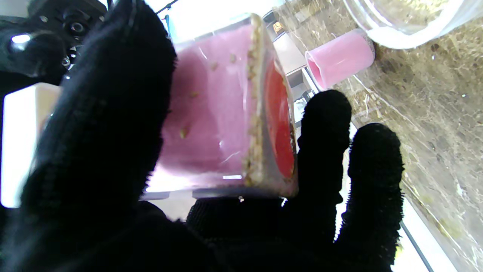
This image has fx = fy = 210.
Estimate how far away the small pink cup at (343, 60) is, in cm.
30.2
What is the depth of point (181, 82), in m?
0.079
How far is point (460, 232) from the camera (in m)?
0.286
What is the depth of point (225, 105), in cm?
7.1
